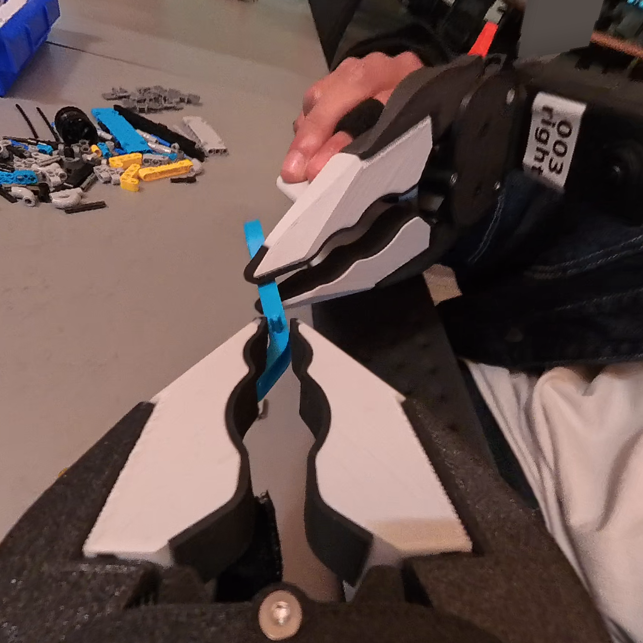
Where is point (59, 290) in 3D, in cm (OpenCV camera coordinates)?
(-17.3, -2.0, 24.6)

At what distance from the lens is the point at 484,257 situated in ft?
1.212

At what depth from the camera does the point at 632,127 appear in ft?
0.554

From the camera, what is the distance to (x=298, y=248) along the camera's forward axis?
166mm

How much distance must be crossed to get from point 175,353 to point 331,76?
17.2 cm

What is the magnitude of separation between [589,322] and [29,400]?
362 millimetres

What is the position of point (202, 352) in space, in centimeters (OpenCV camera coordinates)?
(-7.7, 2.1, 24.4)

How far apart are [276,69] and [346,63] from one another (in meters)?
0.547

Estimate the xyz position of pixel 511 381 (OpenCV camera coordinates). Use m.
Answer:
(0.169, 0.056, 0.366)

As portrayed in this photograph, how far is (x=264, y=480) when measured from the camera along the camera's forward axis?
19.8 centimetres

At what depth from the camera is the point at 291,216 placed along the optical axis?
0.167 meters

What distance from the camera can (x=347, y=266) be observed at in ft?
0.621

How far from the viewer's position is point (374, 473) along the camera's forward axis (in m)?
0.075

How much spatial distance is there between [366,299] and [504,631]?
9.88 inches

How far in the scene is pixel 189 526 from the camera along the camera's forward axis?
0.201 ft

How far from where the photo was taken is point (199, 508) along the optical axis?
6.5cm
